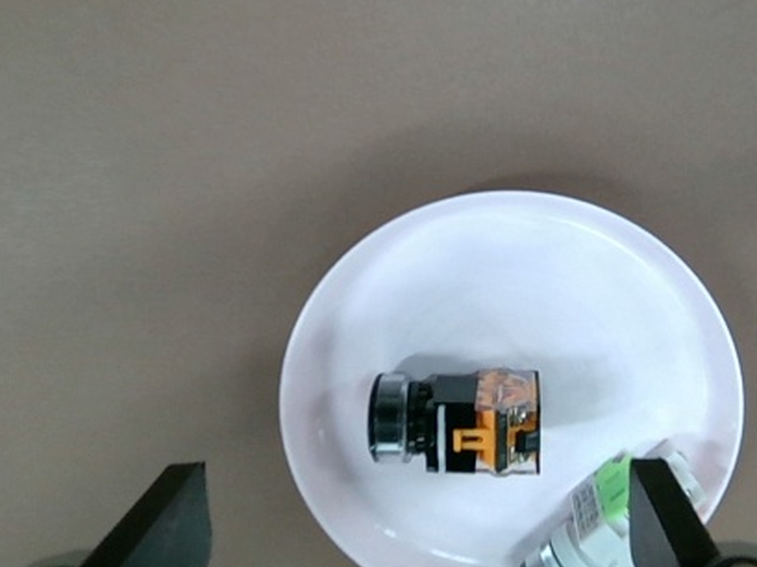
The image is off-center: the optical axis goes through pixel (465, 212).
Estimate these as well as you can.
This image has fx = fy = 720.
**What is the position of the component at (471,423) expressed in the camera frame? Axes: x right, y down, z forward. Answer in centimetres.**
(0.2, 7.9, 27.0)

